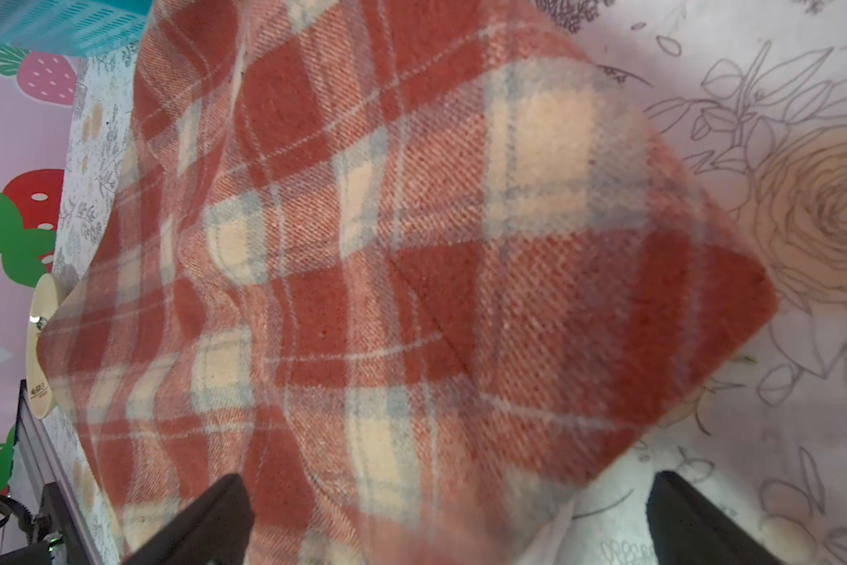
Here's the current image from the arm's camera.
Depth aside, aligning with the plaid cloth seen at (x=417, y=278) needs a move of 9 millimeters to the left and 24 millimeters up.
